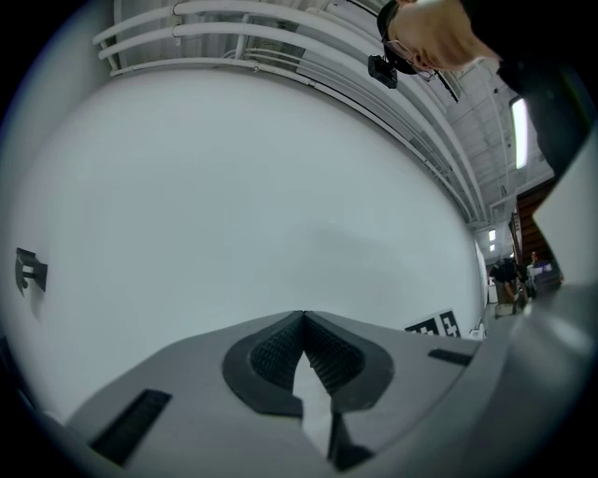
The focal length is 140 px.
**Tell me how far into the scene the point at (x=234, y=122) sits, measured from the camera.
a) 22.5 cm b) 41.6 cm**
b

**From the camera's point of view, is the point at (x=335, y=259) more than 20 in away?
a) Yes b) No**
b

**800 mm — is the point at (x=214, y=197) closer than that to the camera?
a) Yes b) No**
a

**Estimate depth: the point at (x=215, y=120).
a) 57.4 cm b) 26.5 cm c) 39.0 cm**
c

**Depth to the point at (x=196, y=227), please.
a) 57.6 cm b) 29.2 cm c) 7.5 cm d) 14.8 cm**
b

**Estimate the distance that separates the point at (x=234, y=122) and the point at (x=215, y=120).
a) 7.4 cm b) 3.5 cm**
a

